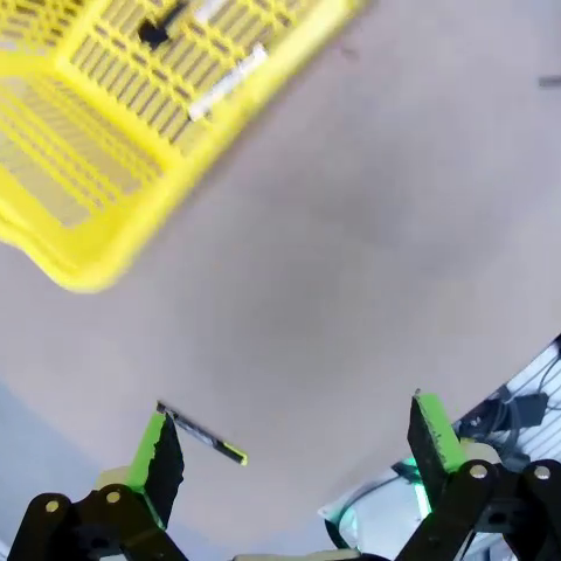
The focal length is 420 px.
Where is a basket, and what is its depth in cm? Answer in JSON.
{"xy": [71, 152], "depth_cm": 28.1}
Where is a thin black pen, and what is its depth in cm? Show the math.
Position in the image: (200, 433)
Edge pixels: (156, 406), (246, 461)
Size in the image = √((246 − 156)² + (461 − 406)²) = 105 px
True size ≈ 12.9 cm
Distance from the camera = focal length × true size ÷ size in the image = 420 × 12.9 ÷ 105 = 51.6 cm
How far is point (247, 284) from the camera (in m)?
0.409
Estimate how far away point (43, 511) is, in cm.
8.5
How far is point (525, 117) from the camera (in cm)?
30.9
